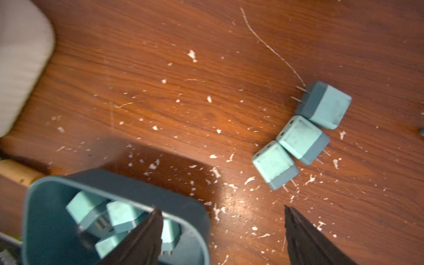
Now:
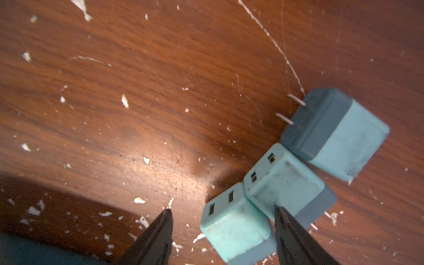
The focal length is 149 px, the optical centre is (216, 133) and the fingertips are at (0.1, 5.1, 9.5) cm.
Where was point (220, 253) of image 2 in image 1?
[265, 177]
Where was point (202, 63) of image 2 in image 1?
[249, 76]
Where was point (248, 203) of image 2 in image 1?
[280, 146]
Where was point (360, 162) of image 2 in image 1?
[339, 116]
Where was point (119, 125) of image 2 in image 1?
[205, 112]
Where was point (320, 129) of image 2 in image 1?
[314, 100]
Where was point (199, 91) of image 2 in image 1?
[248, 90]
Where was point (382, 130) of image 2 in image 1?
[347, 98]
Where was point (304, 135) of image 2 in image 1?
[305, 105]
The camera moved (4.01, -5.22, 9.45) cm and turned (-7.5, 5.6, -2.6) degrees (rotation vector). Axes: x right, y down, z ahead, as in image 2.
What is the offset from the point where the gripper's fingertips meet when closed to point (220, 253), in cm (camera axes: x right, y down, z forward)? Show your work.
In image 1: (265, 177)
Lens distortion: small
Corrected for the turn = (265, 177) rotated by (7.5, -5.6, 2.6) degrees = (247, 157)
Disparity in y = 157 - 253 = -96 px
Pixels from centre = 157 - 133 = 24 px
Depth = (focal length · move down - pixels from centre · move ahead) / disparity = (149 · (-5.22) - 24 · 9.45) / (-96) = (-777.78 - 226.8) / (-96) = -1004.58 / (-96) = 10.5 cm
Right of the camera ≈ 0.3 cm
Down from the camera ≈ 8.0 cm
Offset = (right, down, depth) - fingertips = (0.3, 8.0, 10.5) - (0.1, 5.1, 9.5) = (0.2, 2.9, 1.0) cm
Would closing now pinch that exact spot? no
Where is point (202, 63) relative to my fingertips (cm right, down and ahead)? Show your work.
In image 1: (249, 76)
Lens distortion: small
Corrected for the turn = (249, 76) rotated by (7.5, -5.6, 2.6) degrees = (239, 55)
Disparity in x = 239 - 202 = 37 px
Pixels from centre = 239 - 216 = 23 px
Depth = (focal length · move right - pixels from centre · move ahead) / disparity = (149 · 4.01 - 23 · 9.45) / 37 = (597.49 - 217.35) / 37 = 380.14 / 37 = 10.3 cm
Right of the camera ≈ -1.0 cm
Down from the camera ≈ -4.5 cm
Offset = (right, down, depth) - fingertips = (-1.0, -4.5, 10.3) - (0.1, 5.1, 9.5) = (-1.1, -9.6, 0.8) cm
Would closing now pinch that exact spot? no
